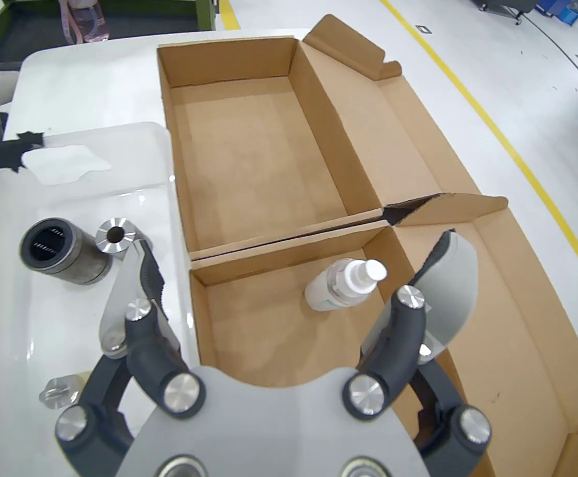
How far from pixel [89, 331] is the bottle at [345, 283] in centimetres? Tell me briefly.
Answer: That's roughly 26.9 cm.
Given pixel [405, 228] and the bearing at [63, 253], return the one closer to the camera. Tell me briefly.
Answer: I'd say the bearing at [63, 253].
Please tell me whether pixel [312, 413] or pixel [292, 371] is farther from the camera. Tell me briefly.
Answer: My answer is pixel [292, 371].
